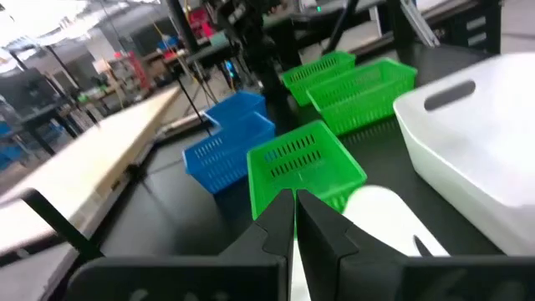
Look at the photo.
- If you guide a person sharing the camera's view toward the green basket at <354, 99> by clock directions, with 12 straight ahead, is it closer to 3 o'clock or 9 o'clock?
= 3 o'clock
- If this photo were printed on thin paper, held up to a light and viewed from the back, on which side would the green basket at <354, 99> be: left or right?
= left
